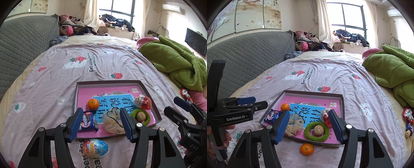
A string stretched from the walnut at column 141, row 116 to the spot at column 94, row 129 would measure 16 centimetres.
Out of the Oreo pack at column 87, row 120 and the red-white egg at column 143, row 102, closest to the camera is the Oreo pack.
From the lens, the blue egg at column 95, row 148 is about 14 centimetres away.
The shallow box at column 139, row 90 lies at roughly 35 centimetres from the camera.
